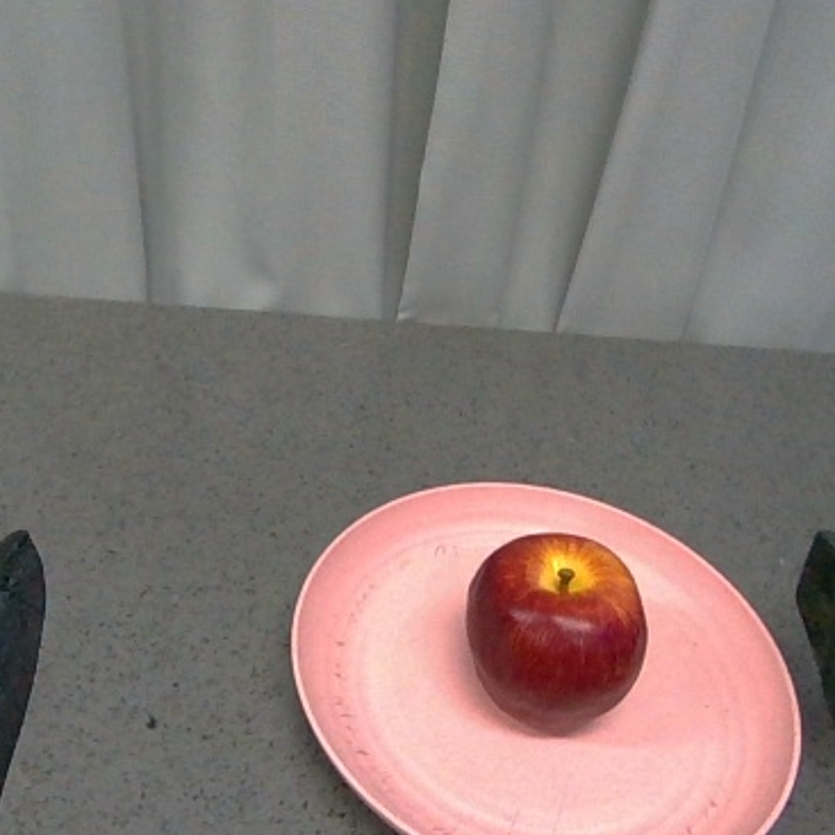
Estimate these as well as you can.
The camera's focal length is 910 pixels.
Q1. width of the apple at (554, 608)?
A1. Approx. 7.5 cm

